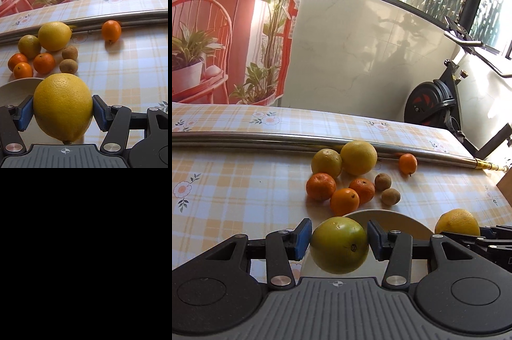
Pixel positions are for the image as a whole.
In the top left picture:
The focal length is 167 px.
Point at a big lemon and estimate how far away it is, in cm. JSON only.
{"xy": [63, 105], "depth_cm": 10.8}
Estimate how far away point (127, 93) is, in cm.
21.3
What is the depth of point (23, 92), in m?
0.26
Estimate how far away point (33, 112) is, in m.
0.12
